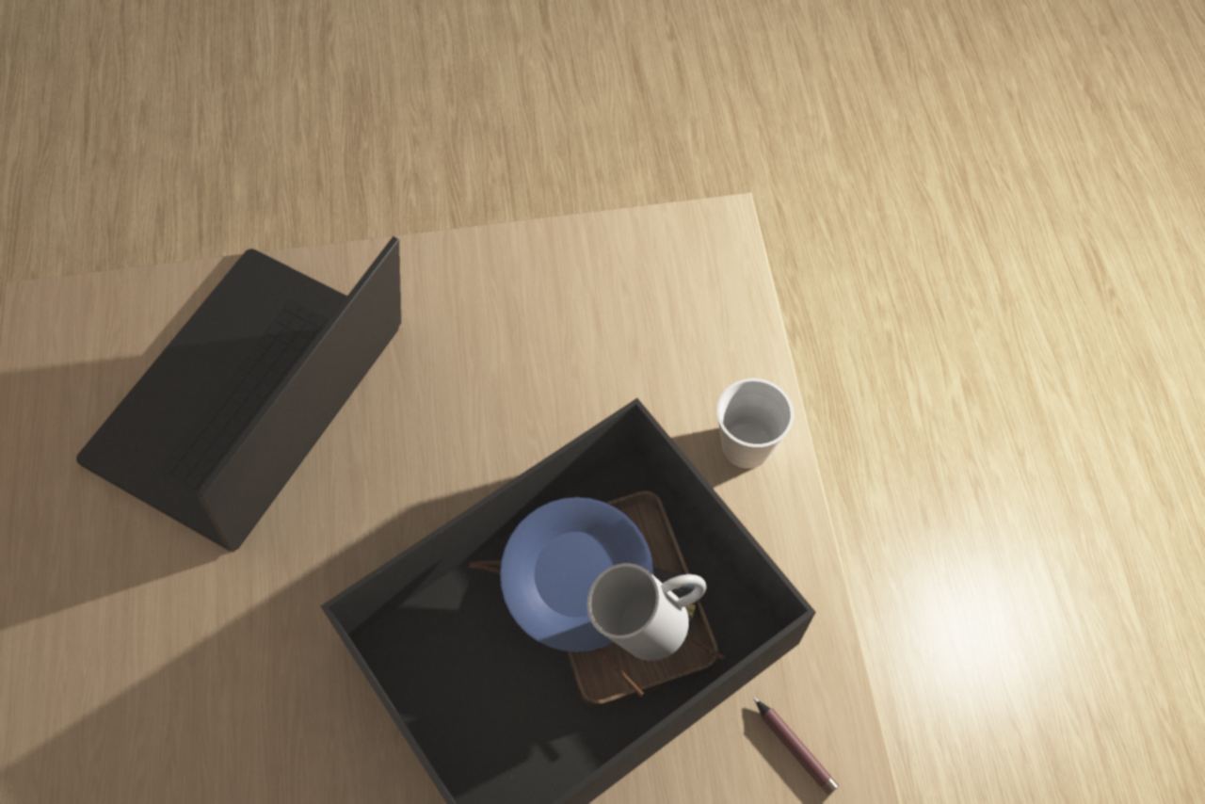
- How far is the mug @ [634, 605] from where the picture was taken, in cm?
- ~125 centimetres.
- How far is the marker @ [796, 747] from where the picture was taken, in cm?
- ~124 centimetres.
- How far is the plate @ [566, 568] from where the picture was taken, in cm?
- ~127 centimetres.
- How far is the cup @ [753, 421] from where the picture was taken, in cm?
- ~141 centimetres.
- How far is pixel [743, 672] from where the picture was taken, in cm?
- ~120 centimetres.
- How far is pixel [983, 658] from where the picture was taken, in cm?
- ~195 centimetres.
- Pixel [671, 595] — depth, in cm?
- ~120 centimetres.
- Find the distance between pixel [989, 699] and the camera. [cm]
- ~192 centimetres.
